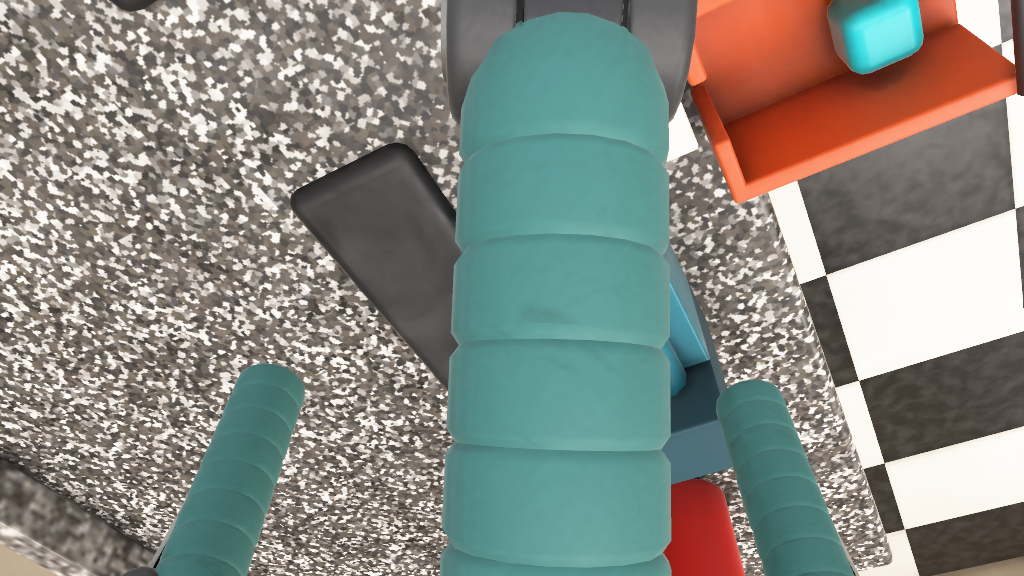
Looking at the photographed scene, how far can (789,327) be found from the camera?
498mm

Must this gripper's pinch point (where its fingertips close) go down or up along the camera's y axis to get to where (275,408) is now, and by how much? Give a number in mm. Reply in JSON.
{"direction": "down", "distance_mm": 24}

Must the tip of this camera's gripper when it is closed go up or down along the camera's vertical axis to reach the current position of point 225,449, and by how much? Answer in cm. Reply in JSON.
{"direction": "down", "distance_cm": 3.0}

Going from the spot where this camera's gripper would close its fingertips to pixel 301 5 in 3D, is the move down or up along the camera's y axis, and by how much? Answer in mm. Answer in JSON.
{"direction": "up", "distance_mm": 142}

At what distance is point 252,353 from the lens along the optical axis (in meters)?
0.52

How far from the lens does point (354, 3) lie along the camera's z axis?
1.170 ft

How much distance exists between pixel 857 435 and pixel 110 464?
6.321ft

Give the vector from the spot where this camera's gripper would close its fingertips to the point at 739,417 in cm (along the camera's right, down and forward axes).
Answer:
(4.4, 2.7, 0.9)

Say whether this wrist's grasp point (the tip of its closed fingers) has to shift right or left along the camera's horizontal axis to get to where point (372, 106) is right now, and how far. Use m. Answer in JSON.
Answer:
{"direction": "left", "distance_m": 0.079}

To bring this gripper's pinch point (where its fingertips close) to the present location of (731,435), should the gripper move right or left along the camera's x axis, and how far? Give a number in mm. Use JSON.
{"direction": "right", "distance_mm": 42}

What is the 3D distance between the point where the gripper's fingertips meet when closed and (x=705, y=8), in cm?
21.1

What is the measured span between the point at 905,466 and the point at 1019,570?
0.76 metres

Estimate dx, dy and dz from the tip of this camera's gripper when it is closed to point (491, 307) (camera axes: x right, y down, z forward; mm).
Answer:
(-2, 2, -91)

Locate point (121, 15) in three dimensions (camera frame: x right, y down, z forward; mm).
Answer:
(-200, -140, 361)

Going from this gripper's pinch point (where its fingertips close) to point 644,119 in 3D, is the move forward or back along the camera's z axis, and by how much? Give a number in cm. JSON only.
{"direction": "back", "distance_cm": 8.9}

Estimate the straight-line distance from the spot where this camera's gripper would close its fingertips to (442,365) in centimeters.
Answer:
38.8

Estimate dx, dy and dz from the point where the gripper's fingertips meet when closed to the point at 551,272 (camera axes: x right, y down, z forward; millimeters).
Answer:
(1, 0, -92)

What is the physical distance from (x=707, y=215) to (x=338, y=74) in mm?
233

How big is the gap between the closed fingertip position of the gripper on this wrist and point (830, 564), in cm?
7.0

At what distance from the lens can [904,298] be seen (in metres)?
1.66
